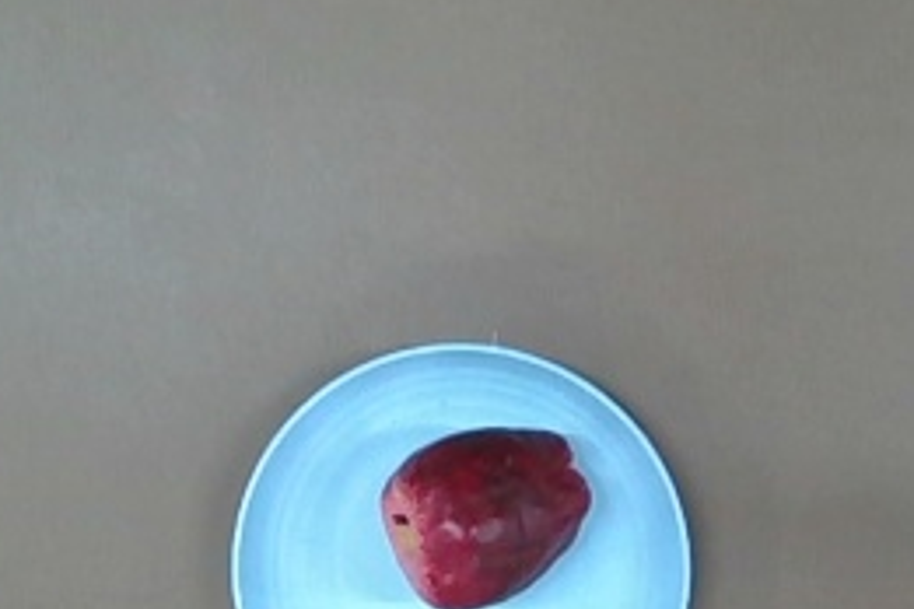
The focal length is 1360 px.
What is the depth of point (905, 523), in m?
0.616
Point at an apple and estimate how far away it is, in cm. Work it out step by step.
Position in the image: (485, 516)
Endpoints: (396, 558), (580, 466)
Span in the image = √((580 − 396)² + (558 − 466)²) = 206 px
Actual span ≈ 8.6 cm
Distance from the camera = focal length × actual span / span in the image = 1360 × 8.6 / 206 = 56.8 cm
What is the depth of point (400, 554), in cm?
54.0
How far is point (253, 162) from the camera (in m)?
0.592
